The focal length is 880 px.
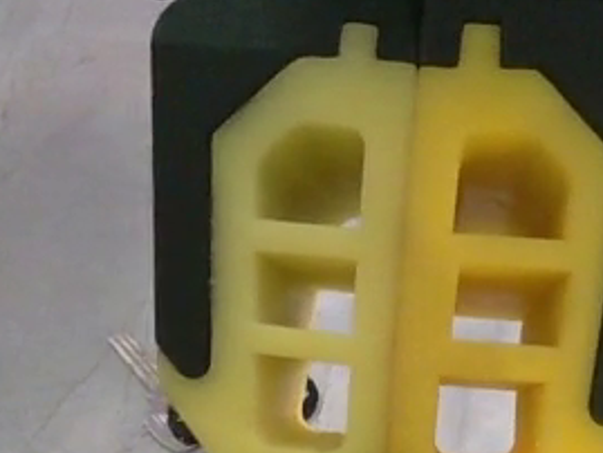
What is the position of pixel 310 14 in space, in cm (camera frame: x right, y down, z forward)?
(0.1, -2.0, 8.7)

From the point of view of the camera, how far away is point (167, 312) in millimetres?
92

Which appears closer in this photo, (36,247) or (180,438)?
(180,438)

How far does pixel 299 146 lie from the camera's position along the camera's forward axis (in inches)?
3.53

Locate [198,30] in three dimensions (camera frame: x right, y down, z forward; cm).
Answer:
(-1.0, -1.9, 8.8)

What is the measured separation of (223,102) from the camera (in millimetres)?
88

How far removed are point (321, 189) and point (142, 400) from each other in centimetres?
19.7

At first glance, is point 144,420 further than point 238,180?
Yes

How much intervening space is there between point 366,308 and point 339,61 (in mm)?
24

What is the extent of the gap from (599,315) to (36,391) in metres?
0.23

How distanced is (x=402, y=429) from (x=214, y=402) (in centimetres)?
2.0

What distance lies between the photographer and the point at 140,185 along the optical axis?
1.143ft

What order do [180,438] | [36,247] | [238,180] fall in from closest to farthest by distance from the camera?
1. [238,180]
2. [180,438]
3. [36,247]

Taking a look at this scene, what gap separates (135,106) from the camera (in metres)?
0.38

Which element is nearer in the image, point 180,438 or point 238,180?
point 238,180

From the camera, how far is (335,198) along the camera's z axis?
9.9 centimetres

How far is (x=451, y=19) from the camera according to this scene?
8.2cm

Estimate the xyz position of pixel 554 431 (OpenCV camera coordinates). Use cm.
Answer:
(2.5, 2.0, 8.6)

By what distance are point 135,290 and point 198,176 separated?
0.746 feet

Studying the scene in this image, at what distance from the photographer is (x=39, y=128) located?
1.208ft

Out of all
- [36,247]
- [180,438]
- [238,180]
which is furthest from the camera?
[36,247]

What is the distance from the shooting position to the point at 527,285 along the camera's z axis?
0.285 feet
